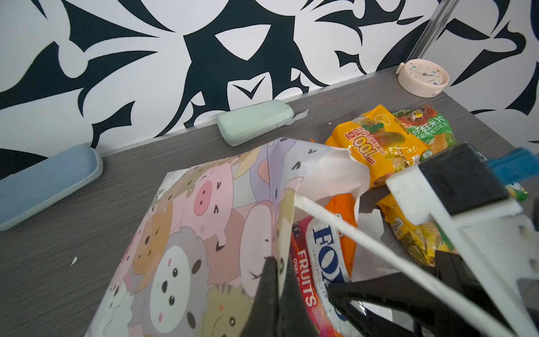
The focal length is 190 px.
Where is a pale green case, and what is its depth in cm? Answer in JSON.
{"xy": [244, 123], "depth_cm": 41.6}
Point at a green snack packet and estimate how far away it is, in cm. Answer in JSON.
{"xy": [424, 122], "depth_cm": 45.1}
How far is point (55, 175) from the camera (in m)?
0.335
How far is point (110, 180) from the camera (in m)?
0.375
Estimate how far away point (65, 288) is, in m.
0.285
